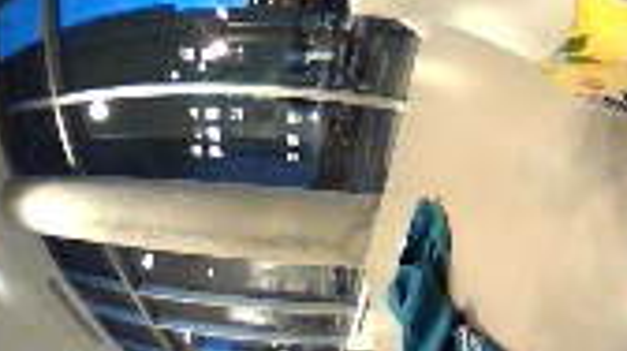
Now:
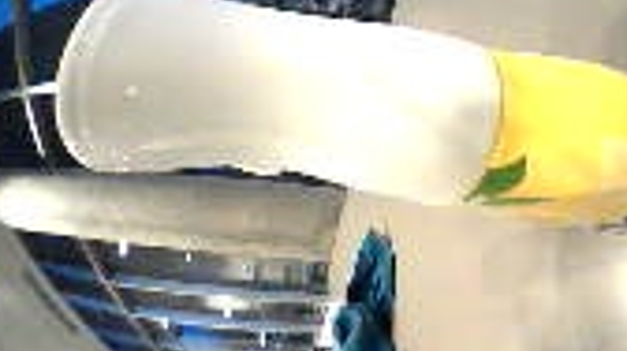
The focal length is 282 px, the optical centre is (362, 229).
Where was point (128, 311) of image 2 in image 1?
[153, 322]
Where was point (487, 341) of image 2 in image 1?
[559, 245]
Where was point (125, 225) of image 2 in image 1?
[155, 231]
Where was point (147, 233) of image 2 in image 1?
[177, 238]
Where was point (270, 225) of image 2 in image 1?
[300, 229]
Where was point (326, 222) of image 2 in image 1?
[357, 225]
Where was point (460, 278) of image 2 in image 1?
[523, 205]
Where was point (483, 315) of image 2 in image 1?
[551, 225]
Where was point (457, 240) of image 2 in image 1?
[515, 176]
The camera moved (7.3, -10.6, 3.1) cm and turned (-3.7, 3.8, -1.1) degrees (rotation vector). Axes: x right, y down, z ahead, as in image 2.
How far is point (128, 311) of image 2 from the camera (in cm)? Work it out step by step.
Same point in image 1: (153, 322)
Lens distortion: too large to triangulate
Estimated depth ≈ 318.0 cm
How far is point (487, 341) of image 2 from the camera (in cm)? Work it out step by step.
Same point in image 1: (559, 245)
Lens distortion: too large to triangulate
Estimated depth ≈ 25.3 cm
